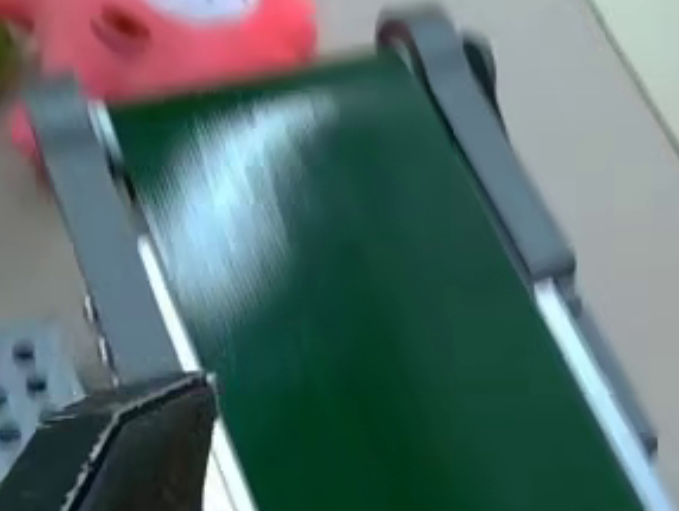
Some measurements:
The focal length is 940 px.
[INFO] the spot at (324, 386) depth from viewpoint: 20.0 centimetres
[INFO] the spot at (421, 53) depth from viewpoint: 25.3 centimetres
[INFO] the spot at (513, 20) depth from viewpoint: 36.3 centimetres
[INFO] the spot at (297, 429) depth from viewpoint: 19.3 centimetres
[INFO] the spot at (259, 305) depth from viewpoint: 20.9 centimetres
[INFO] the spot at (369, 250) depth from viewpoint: 22.1 centimetres
